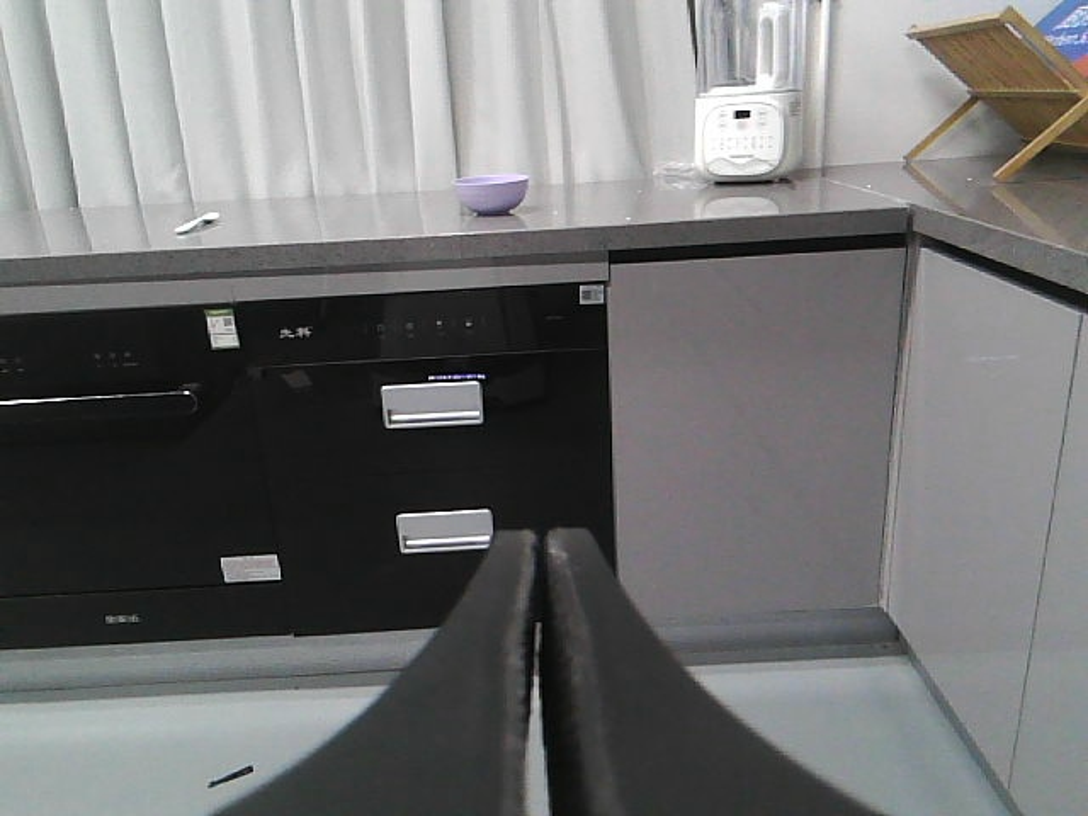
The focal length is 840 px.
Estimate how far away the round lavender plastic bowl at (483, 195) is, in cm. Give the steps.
True size ≈ 11.0 cm
Edge pixels: (458, 197), (525, 192)
Size in the image = √((525 − 458)² + (197 − 192)²) = 67 px
Distance from the camera = focal length × true size ÷ size in the image = 840 × 11.0 ÷ 67 = 137.9 cm
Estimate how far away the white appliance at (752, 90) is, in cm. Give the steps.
True size ≈ 18.4 cm
Edge pixels: (699, 89), (801, 91)
Size in the image = √((801 − 699)² + (91 − 89)²) = 102 px
Distance from the camera = focal length × true size ÷ size in the image = 840 × 18.4 ÷ 102 = 151.5 cm
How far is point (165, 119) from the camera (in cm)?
174.8
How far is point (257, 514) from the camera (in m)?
1.404
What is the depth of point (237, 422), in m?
1.357
